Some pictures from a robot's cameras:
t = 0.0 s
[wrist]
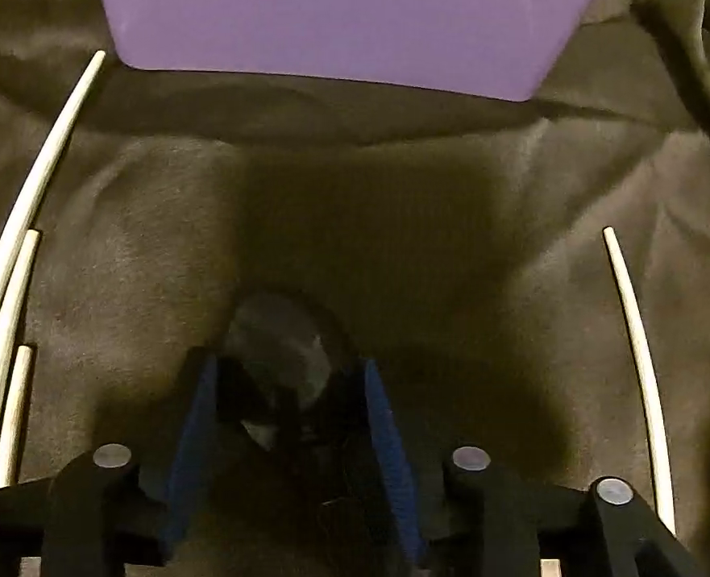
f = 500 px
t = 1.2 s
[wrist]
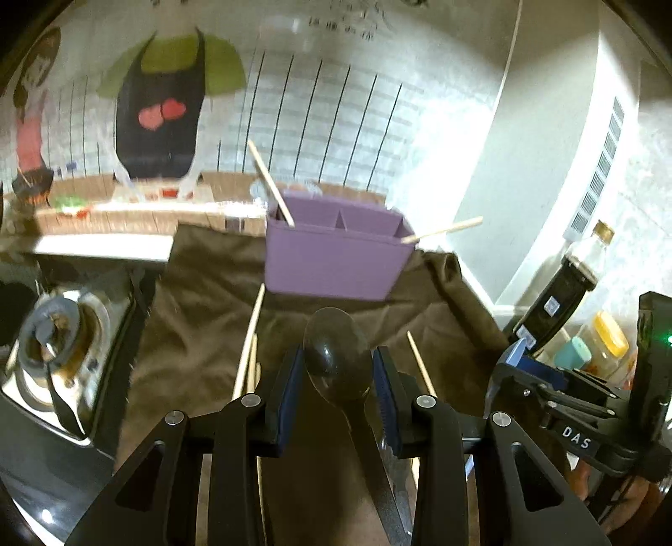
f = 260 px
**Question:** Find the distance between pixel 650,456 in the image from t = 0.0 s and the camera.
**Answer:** Around 13.4cm

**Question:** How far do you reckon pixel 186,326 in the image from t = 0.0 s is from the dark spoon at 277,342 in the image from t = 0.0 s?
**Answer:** Around 2.5cm

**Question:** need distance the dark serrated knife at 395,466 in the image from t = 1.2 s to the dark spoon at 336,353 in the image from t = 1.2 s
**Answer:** Around 16.7cm

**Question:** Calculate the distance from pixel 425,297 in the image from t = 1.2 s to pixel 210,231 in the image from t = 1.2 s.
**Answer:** Around 35.3cm

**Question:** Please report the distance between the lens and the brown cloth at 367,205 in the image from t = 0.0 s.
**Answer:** Around 14.9cm

